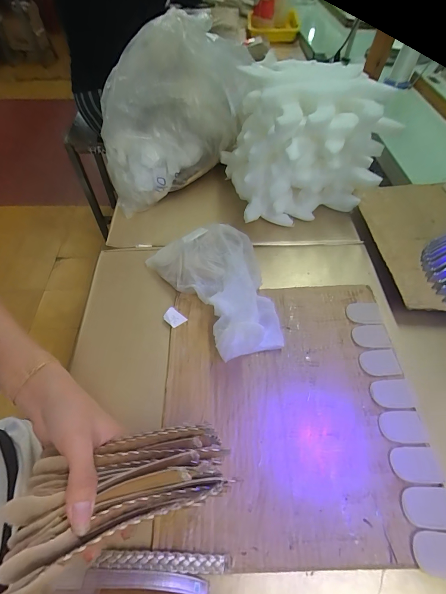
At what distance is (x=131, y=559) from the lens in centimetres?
25.2

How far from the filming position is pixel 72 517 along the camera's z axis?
0.647 ft

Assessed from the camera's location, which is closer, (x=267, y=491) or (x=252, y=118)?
(x=267, y=491)

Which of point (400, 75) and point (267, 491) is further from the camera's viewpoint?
point (400, 75)

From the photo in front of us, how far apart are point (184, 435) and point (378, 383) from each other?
9.51 inches

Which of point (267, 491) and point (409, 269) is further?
point (409, 269)

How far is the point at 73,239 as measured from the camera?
133.1cm

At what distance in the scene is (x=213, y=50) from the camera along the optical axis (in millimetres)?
469

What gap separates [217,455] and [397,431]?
209 millimetres

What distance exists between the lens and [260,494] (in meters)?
0.285

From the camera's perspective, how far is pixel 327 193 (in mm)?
479

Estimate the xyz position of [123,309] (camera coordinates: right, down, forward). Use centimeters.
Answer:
(-14.5, 1.8, 42.6)

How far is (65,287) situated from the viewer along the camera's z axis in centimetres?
125.0

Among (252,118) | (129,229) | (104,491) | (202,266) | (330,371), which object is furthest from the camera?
(129,229)

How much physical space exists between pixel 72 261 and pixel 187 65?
106.9 cm

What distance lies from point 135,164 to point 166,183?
0.187 ft

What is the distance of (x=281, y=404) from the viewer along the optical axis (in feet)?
1.098

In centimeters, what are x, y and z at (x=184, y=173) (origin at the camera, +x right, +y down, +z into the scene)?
(-7.1, -22.5, 52.8)

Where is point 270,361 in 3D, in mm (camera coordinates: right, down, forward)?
(60, 81, 366)

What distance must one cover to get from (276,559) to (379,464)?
0.446ft

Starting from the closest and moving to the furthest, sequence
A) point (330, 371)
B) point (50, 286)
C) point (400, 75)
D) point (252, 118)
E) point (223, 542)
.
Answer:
point (223, 542)
point (330, 371)
point (252, 118)
point (400, 75)
point (50, 286)

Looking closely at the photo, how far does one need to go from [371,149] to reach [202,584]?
56.6 cm

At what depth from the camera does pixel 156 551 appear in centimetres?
25.6
